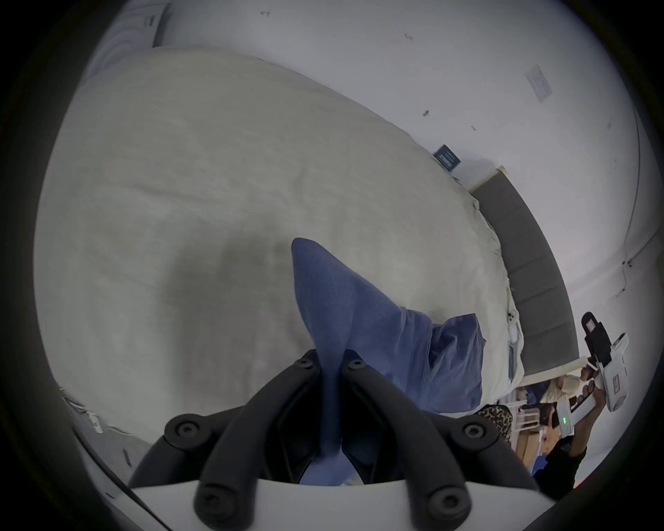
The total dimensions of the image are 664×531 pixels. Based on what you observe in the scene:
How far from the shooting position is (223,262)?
17.3 cm

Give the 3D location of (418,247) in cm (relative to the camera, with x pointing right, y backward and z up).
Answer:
(17.1, -36.7, 3.7)

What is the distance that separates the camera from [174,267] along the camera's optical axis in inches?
5.68

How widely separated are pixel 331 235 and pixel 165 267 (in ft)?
0.656

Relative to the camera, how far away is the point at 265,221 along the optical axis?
0.707 ft

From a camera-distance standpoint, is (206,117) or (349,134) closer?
(206,117)

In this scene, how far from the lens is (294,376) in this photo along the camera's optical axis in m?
0.078

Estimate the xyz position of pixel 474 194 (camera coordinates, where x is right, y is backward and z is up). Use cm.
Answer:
(91.5, -99.4, 46.1)

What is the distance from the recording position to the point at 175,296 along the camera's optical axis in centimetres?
13.7

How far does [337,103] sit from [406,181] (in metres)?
0.396

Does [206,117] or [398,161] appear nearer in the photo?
[206,117]

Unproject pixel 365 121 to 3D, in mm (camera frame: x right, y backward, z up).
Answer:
(116, -570, 517)

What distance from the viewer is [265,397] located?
2.42 inches

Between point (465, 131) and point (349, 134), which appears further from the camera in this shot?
point (465, 131)

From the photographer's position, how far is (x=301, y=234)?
0.234 metres

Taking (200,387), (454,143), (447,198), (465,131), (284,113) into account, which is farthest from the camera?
(454,143)

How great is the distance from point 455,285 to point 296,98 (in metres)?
0.629

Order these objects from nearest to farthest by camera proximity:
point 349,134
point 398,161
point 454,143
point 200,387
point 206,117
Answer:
point 200,387, point 206,117, point 349,134, point 398,161, point 454,143

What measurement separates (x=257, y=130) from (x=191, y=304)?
0.963ft

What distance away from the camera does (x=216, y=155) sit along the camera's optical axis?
210 millimetres

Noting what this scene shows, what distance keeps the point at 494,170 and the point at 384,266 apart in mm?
1297

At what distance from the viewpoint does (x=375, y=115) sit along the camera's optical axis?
72.8 cm

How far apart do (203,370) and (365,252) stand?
0.244 metres
